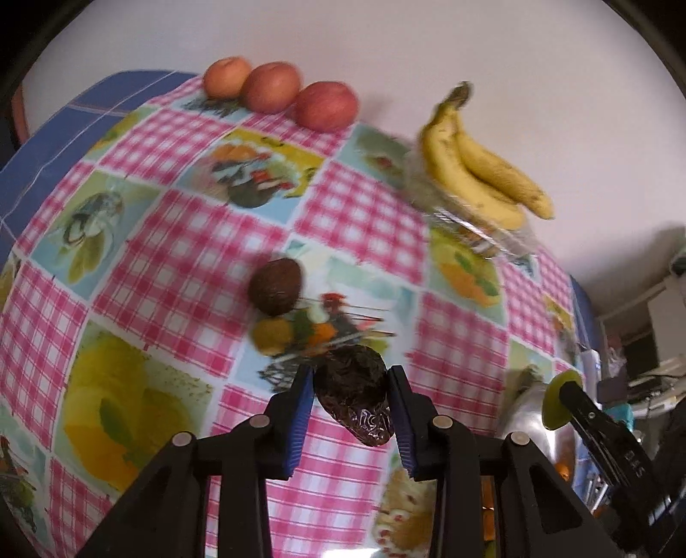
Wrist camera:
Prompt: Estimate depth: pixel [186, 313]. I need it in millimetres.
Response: ~157 millimeters

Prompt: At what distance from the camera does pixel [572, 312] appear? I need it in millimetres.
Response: ~372 millimeters

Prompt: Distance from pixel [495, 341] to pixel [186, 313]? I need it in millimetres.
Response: ~280 millimeters

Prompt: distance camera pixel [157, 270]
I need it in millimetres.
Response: ~157 millimeters

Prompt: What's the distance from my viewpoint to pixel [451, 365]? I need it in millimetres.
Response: ~214 millimeters

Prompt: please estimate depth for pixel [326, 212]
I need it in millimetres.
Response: ~225 millimeters

